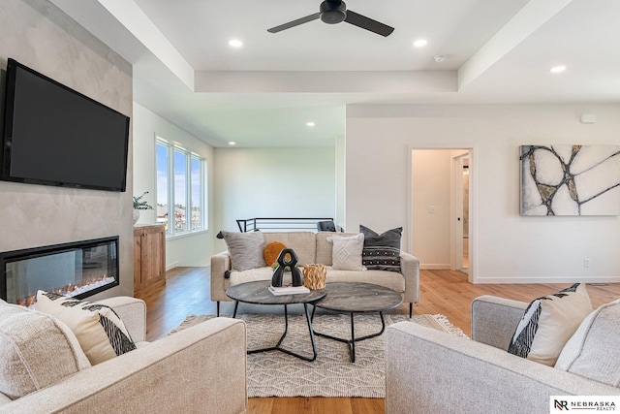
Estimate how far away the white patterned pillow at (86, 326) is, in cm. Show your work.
Opposite edges: (41, 290), (111, 359)
Actual span ≈ 32.2 cm
Apparent span = √((111 - 41)² + (359 - 290)²) = 98 px
Focal length ≈ 340 px
Distance = focal length · actual span / apparent span = 340 · 32.2 / 98 = 111.7 cm
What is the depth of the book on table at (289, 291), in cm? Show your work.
Opposite edges: (269, 291), (310, 290)
Actual span ≈ 30.2 cm
Apparent span = √((310 - 269)² + (291 - 290)²) = 41 px
Distance = focal length · actual span / apparent span = 340 · 30.2 / 41 = 250.4 cm
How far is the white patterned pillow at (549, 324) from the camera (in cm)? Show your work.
Opposite edges: (582, 283), (527, 359)
Actual span ≈ 30.6 cm
Apparent span = √((582 - 527)² + (359 - 283)²) = 94 px
Distance = focal length · actual span / apparent span = 340 · 30.6 / 94 = 110.7 cm
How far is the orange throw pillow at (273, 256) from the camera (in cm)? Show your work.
Opposite edges: (280, 242), (266, 265)
Actual span ≈ 29.3 cm
Apparent span = √((280 - 266)² + (265 - 242)²) = 27 px
Distance = focal length · actual span / apparent span = 340 · 29.3 / 27 = 369.0 cm
